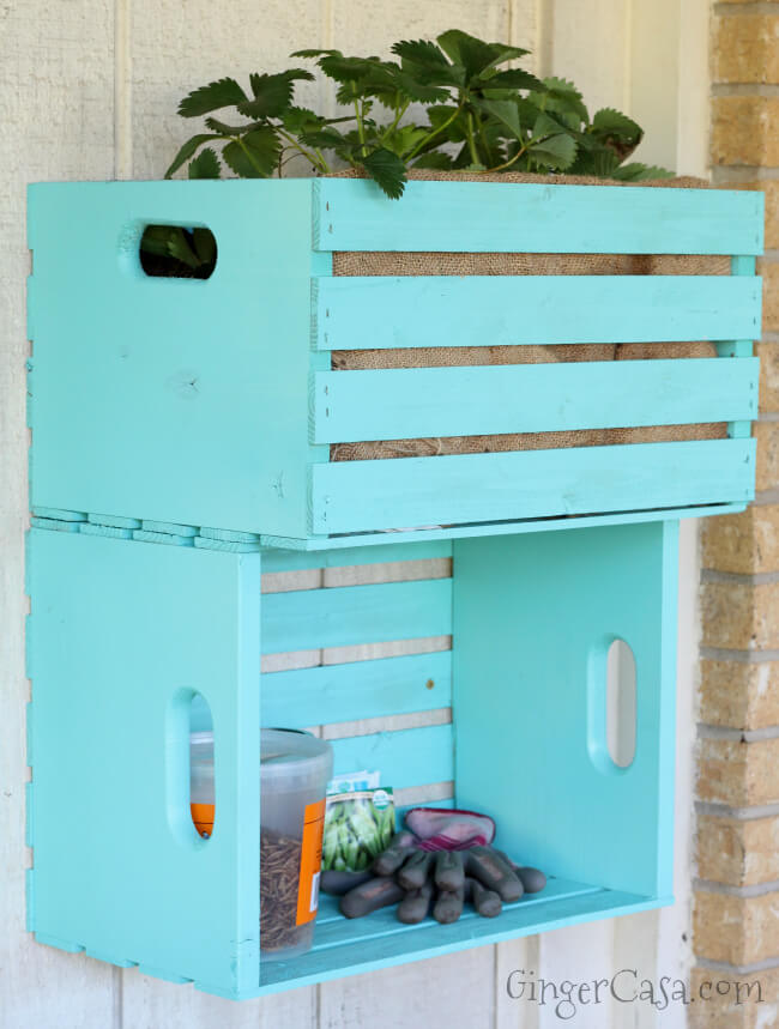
[request] Planning a pinch grasp on the plastic container at (278, 830): how wide is it?
Options: 0.09 metres | 0.29 metres | 0.16 metres | 0.53 metres
[reply] 0.09 metres
[request] Hey, how wide's the seed packet at (357, 828)?
Options: 0.04 metres | 0.17 metres | 0.08 metres | 0.37 metres
[reply] 0.08 metres
[request] Quick one: is the crate handle cutout at (187, 770) under 0.074 metres wide?
Options: Yes | No
[reply] Yes
